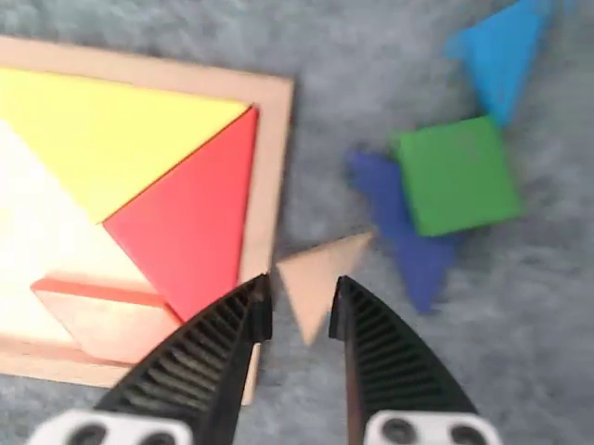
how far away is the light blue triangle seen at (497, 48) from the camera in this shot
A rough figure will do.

14 cm

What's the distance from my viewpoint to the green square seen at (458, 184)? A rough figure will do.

14 cm

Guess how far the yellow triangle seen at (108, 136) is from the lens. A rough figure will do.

15 cm

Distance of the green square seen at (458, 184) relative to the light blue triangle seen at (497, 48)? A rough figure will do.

5 cm

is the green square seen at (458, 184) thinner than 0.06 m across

yes

